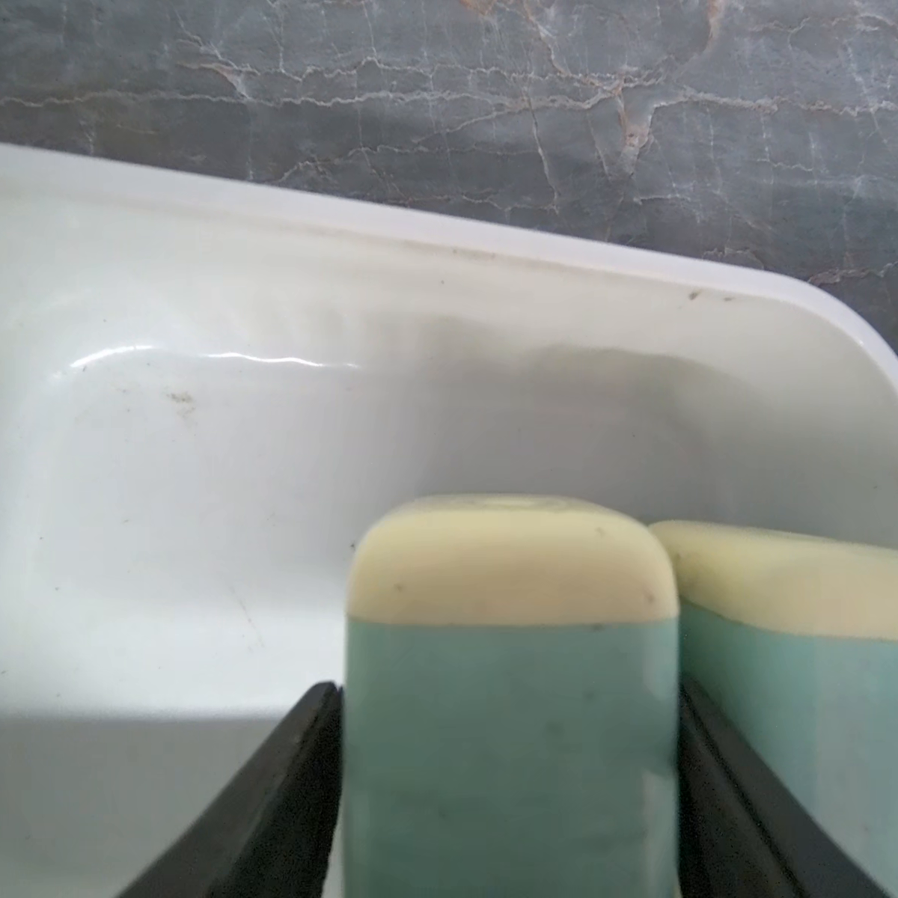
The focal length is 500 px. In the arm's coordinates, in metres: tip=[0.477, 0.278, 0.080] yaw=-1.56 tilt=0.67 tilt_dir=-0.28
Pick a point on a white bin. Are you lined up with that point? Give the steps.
White bin: at (102, 373)
Going straight down, the gripper lands at: (502, 721)
Offset right in the image ≈ -0.103 m
Offset up in the image ≈ 0.073 m
Image right, in the arm's axes = (cos(yaw), sin(yaw)) = (cos(-1.56), sin(-1.56)) = (0.011, -1.000)
Image up, in the arm's axes = (-sin(yaw), cos(yaw)) = (1.000, 0.011)
Move = offset right × image right + offset up × image up = -0.103 × (0.011, -1.000) + 0.073 × (1.000, 0.011) = (0.072, 0.104) m
New position = tip + move = (0.477, 0.278) + (0.072, 0.104) = (0.549, 0.382) m
Length of the move = √(0.072² + 0.104²) = 0.126 m
Lined up (within 0.02 m)? 0.126 ≥ 0.02, so no
